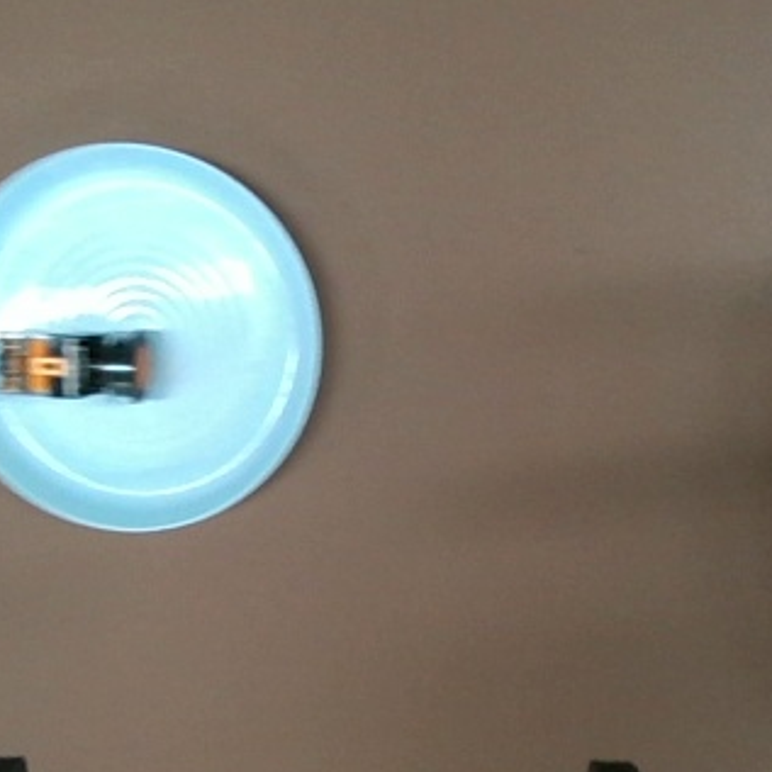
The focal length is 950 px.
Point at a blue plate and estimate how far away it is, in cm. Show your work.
Location: (108, 237)
Edge pixels: (127, 144), (127, 529)
Apparent size = 529 - 144 = 385 px
Actual size ≈ 18.5 cm
Depth = focal length * actual size / apparent size = 950 * 18.5 / 385 = 45.6 cm
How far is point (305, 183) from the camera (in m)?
0.454
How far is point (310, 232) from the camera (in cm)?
45.8
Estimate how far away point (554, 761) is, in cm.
50.1
